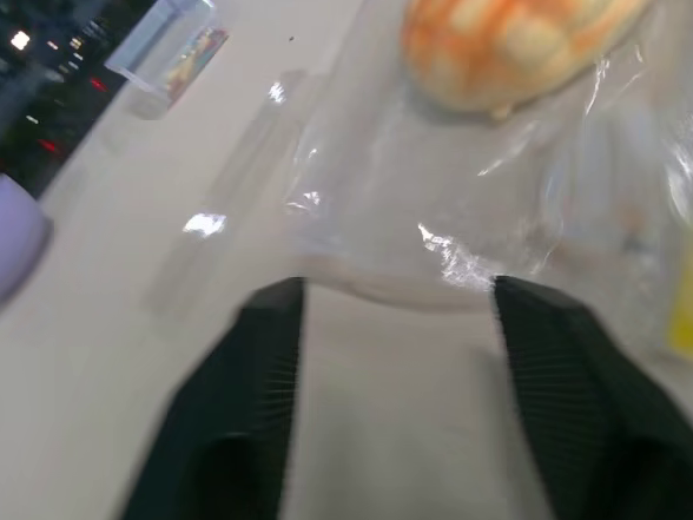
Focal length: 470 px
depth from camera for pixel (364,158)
Pixel (364,158) sits about 216 millimeters away.
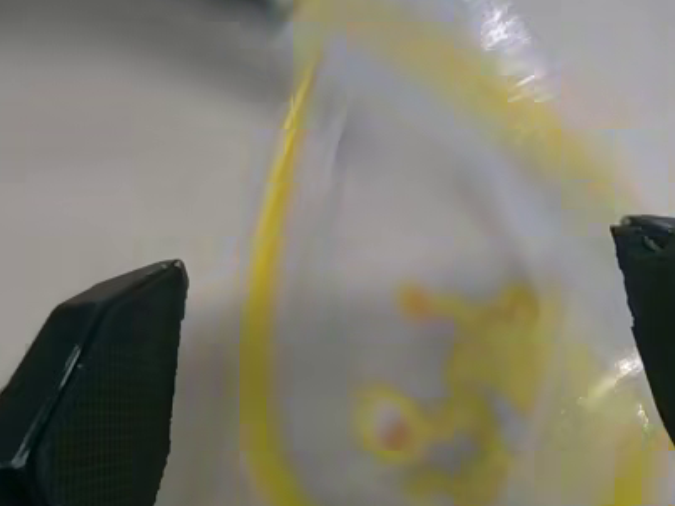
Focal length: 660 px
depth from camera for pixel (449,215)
Pixel (449,215) sits about 196 millimeters away.
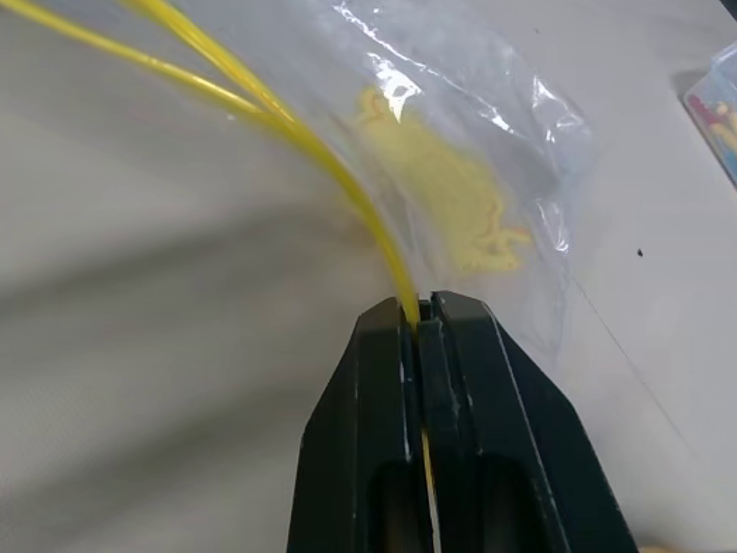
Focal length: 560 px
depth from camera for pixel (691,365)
Pixel (691,365) sits about 210 millimeters away.
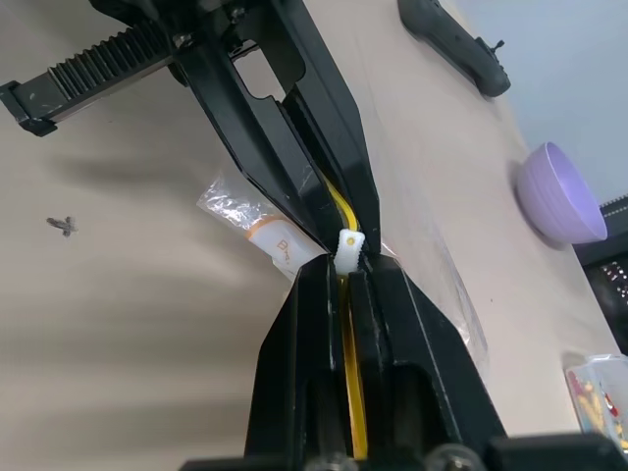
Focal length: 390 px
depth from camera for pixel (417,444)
Pixel (417,444) sits about 62 millimeters away.
